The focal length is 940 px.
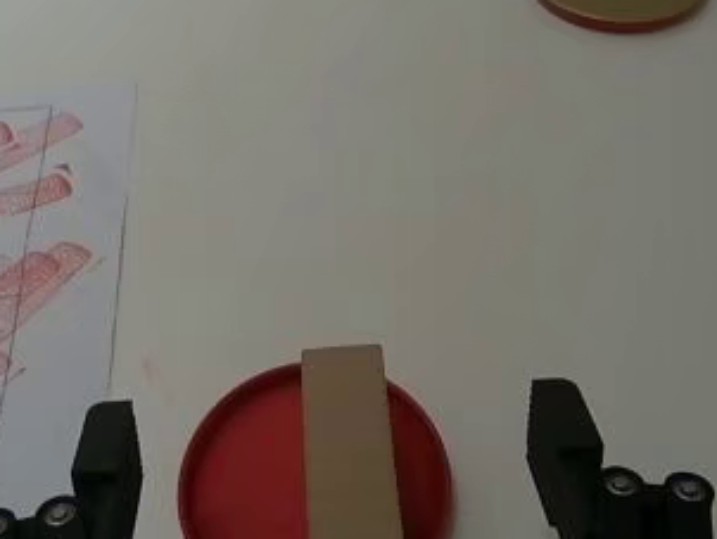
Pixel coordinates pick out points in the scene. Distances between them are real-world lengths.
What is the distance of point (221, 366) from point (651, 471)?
114mm

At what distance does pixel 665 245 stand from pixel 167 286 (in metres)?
0.147

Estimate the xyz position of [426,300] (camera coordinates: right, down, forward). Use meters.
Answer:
(0.019, 0.008, 0.271)

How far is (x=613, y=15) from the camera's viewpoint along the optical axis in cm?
33.7

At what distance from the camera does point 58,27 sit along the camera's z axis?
342mm

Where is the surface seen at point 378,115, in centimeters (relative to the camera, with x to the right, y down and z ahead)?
(0.7, -5.2, 31.4)

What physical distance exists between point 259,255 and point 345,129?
5.7 centimetres

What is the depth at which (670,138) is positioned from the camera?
1.001ft

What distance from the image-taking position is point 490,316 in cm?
26.8

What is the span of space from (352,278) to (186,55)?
114 millimetres

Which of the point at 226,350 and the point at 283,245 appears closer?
the point at 226,350

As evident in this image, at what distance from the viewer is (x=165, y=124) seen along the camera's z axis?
313 mm

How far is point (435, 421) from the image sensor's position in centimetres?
24.9

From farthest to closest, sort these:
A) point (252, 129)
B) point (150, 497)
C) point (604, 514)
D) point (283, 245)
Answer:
point (252, 129) > point (283, 245) > point (150, 497) > point (604, 514)

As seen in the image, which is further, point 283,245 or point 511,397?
point 283,245

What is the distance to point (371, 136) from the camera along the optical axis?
0.309 meters

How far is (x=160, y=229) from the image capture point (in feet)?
0.945

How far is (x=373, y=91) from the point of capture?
320 mm

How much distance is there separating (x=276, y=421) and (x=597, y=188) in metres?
0.125

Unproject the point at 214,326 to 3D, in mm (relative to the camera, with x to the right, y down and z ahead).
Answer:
(-41, 16, 268)

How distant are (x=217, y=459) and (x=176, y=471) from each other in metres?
0.012

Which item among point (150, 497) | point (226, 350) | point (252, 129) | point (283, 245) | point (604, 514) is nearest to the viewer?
point (604, 514)

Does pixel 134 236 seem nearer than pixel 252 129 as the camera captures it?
Yes
